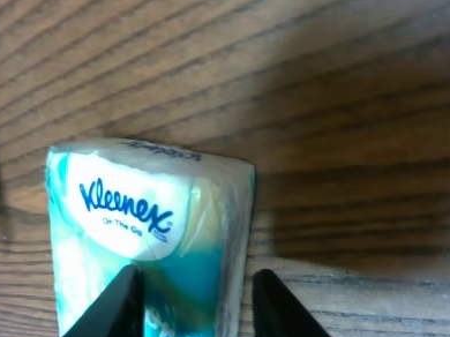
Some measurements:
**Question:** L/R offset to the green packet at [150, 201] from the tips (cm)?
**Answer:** left 1.4

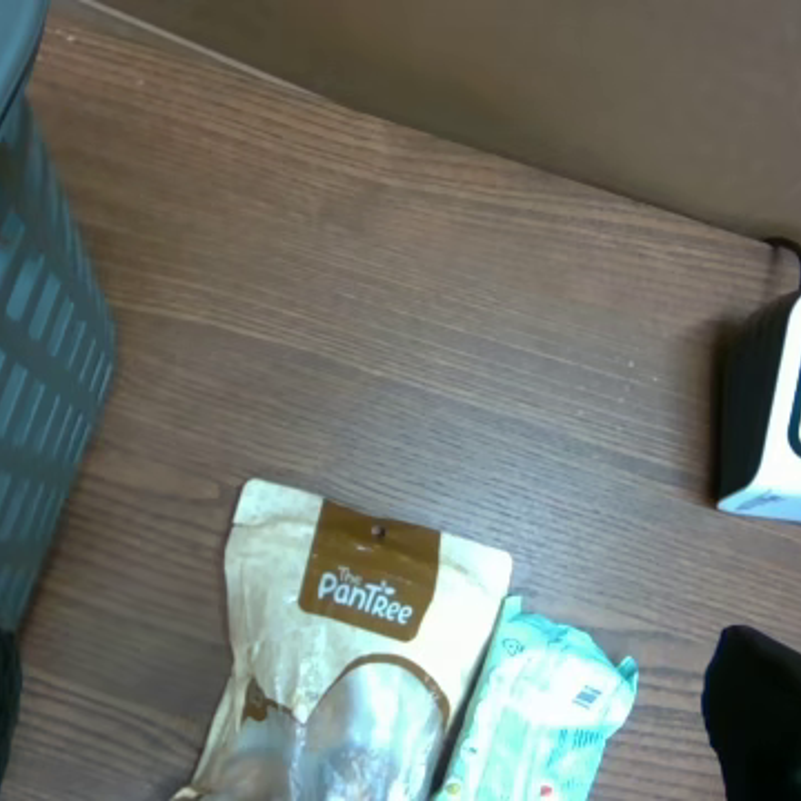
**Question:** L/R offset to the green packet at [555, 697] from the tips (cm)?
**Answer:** right 10.3

